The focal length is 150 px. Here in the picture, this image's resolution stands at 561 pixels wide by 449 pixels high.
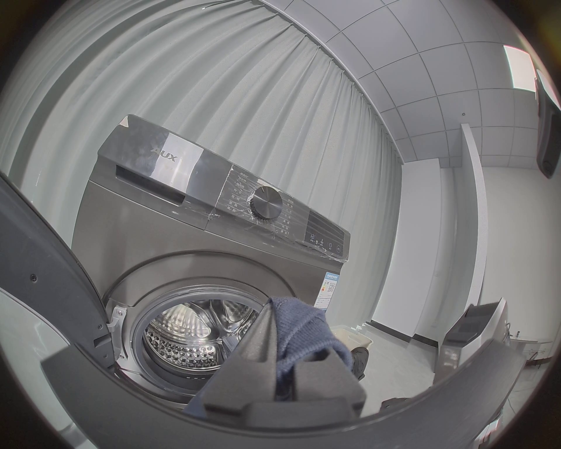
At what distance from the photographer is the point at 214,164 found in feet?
0.760

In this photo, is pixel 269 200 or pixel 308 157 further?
pixel 308 157

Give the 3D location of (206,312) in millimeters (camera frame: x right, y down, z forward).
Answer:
(-283, 339, 493)

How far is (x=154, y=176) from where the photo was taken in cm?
17.4

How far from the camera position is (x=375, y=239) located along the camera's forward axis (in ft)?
5.353

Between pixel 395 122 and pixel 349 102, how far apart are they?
3.201 ft

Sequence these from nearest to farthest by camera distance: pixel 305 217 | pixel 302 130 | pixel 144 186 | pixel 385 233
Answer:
pixel 144 186
pixel 305 217
pixel 302 130
pixel 385 233

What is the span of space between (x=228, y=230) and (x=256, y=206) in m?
0.061

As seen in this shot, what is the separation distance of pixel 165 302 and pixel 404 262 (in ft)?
8.681

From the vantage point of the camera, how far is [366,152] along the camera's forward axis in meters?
1.440

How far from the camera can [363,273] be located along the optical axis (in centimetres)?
154.4

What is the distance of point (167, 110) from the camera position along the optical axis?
532mm

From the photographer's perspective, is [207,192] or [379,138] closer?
[207,192]

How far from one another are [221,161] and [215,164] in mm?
13

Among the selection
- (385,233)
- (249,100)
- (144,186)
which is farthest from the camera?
(385,233)

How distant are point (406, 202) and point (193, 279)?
2966mm

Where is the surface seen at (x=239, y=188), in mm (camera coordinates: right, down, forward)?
(-71, -60, 253)

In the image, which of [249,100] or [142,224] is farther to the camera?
[249,100]

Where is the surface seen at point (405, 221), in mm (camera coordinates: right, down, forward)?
(2017, -35, 1998)

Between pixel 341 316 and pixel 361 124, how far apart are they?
2156mm

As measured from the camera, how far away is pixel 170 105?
531 millimetres

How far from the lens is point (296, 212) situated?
0.320 meters

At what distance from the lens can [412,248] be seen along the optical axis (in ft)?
5.857
